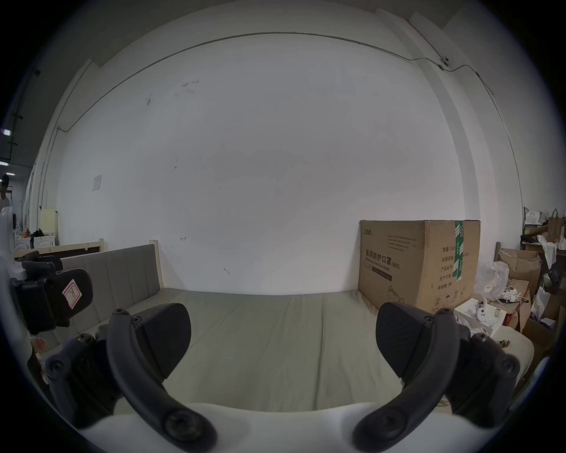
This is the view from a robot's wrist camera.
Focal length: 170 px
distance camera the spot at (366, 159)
approximately 1051 mm
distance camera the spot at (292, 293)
approximately 1082 mm
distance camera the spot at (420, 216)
approximately 1039 mm
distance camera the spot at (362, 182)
approximately 1059 mm
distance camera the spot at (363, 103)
approximately 1030 mm
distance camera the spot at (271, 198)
approximately 1071 mm
